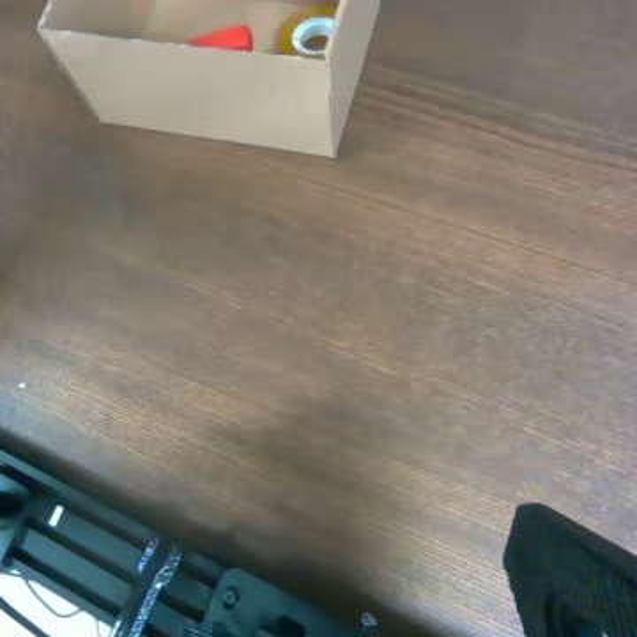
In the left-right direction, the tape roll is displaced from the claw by 43 mm to the right.
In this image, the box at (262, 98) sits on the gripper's right.
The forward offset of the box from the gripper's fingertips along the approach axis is 310 mm.
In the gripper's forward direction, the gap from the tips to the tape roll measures 398 mm.
